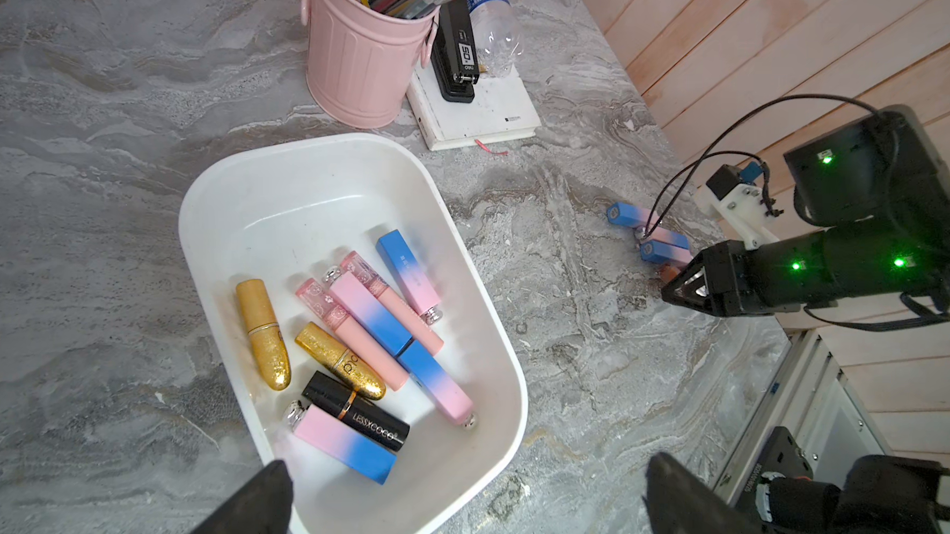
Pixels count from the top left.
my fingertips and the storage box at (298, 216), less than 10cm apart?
No
